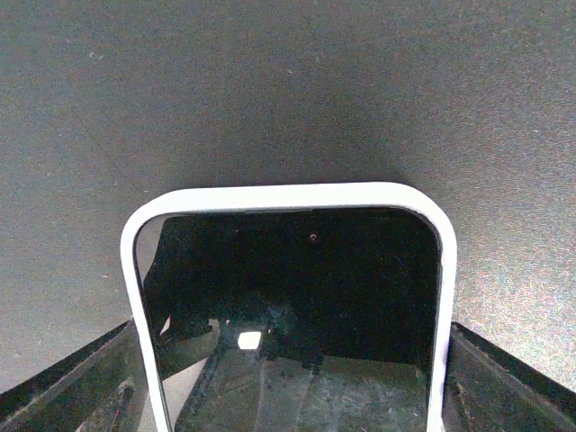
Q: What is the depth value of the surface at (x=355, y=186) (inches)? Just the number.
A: 3.2
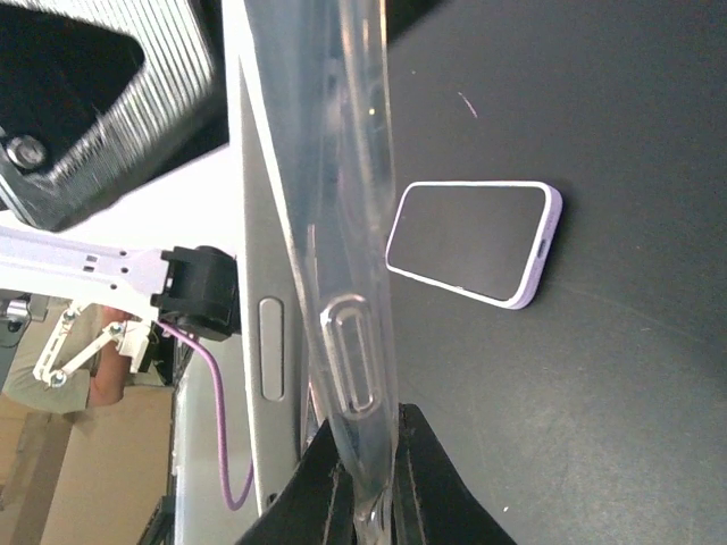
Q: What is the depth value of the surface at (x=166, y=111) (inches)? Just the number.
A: 3.3
